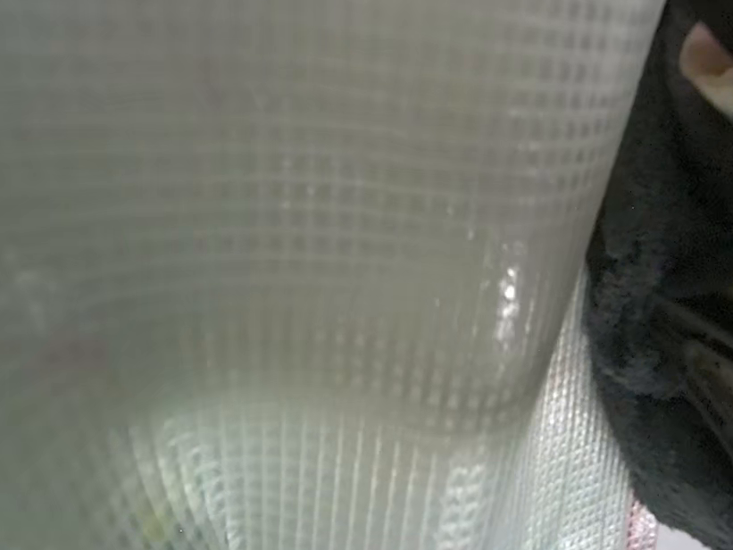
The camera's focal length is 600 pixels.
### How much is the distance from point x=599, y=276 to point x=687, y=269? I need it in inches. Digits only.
0.8

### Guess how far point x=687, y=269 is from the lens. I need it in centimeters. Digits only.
11.4

